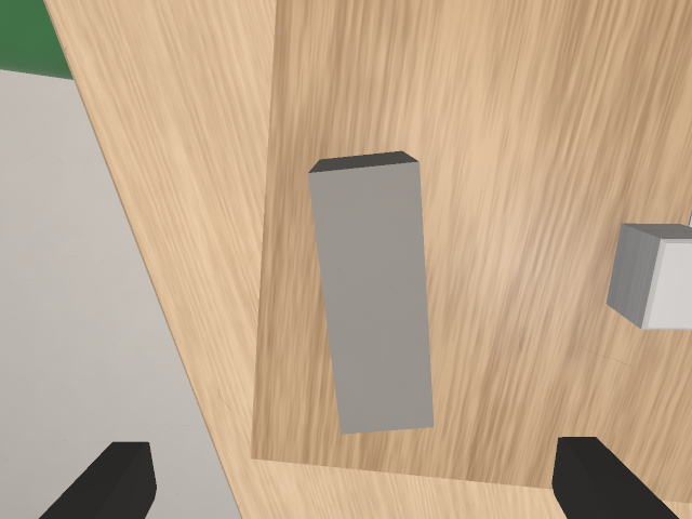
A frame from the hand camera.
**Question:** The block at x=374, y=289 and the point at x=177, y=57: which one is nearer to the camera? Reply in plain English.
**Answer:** I'd say the block at x=374, y=289.

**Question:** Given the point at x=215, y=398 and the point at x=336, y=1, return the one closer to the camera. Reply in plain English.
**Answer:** The point at x=336, y=1, I think.

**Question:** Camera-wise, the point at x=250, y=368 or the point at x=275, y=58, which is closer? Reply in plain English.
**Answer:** The nearer one is the point at x=275, y=58.

